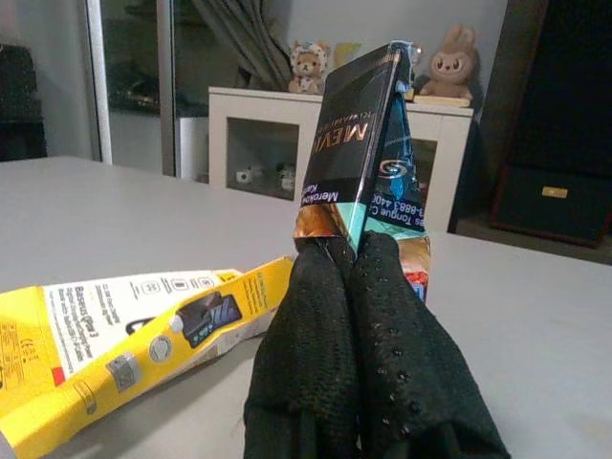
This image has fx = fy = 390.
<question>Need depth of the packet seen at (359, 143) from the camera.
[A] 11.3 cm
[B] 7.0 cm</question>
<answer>A</answer>
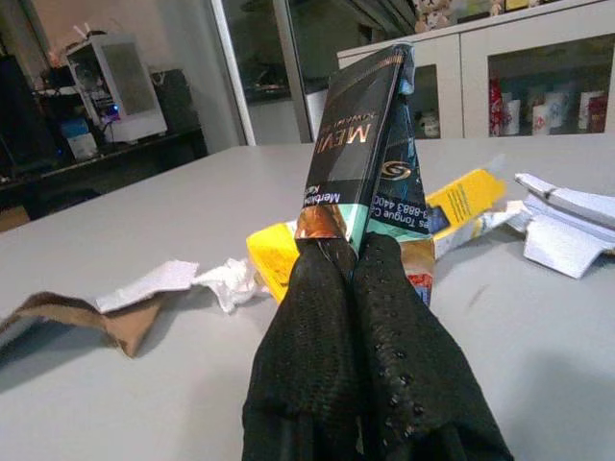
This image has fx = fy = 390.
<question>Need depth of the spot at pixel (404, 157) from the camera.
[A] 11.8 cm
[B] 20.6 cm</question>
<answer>A</answer>
